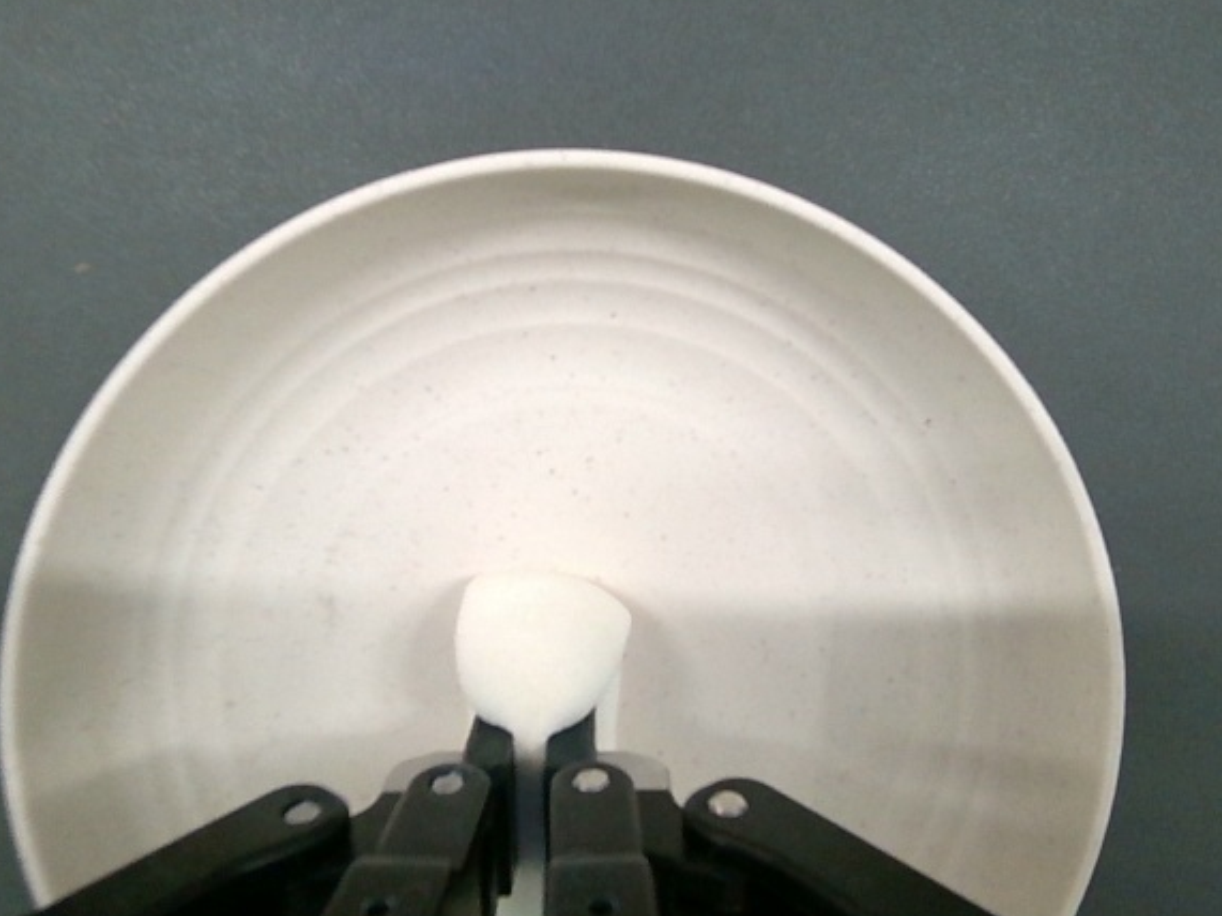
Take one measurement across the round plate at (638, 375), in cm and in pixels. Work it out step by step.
True span: about 18.6 cm
Opposite edges: (35, 514), (1104, 557)
Span in the image = sqrt((1104 - 35)^2 + (557 - 514)^2) = 1070 px
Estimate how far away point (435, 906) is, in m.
0.087
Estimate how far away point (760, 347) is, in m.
0.163
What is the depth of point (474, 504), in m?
0.165
